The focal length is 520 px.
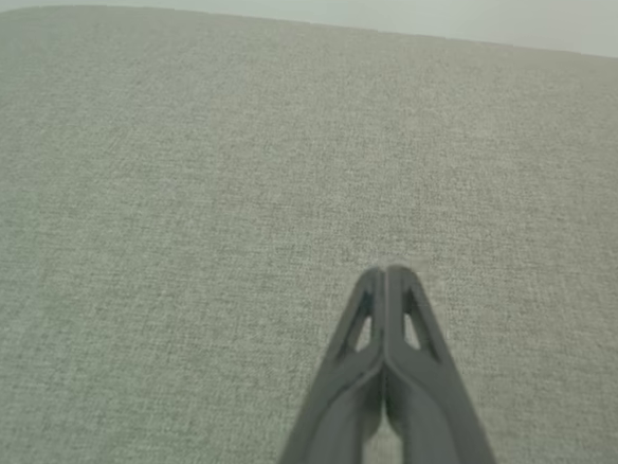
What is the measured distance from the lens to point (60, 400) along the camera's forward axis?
159mm

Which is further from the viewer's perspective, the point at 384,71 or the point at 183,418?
the point at 384,71

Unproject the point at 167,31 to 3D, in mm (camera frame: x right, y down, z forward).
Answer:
(-95, -138, 379)

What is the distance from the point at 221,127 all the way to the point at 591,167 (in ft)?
0.611

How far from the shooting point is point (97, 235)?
20.8 cm

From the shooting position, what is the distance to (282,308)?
18.0 cm

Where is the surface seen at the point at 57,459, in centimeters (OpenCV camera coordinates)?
(-6.9, 6.3, 14.7)

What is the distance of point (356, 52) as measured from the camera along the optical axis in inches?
13.76

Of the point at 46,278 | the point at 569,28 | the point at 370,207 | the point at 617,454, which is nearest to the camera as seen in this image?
the point at 617,454

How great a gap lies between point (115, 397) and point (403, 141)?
173mm

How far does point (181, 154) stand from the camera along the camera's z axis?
9.77 inches

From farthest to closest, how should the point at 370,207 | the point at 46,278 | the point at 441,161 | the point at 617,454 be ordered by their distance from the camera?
the point at 441,161 > the point at 370,207 > the point at 46,278 > the point at 617,454

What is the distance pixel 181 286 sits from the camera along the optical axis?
188 millimetres

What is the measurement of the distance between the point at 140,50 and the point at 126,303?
0.223 meters

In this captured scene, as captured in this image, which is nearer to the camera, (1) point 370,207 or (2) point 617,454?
(2) point 617,454

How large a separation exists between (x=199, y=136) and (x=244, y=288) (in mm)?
103

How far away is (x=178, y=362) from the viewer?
0.166 metres

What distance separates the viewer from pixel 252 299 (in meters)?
0.183

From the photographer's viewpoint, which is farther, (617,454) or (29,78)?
(29,78)

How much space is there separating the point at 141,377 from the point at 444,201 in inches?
5.47

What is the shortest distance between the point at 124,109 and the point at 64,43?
12.2 centimetres

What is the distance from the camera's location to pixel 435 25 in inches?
22.74

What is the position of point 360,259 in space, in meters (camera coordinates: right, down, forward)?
(0.021, 0.010, 0.196)
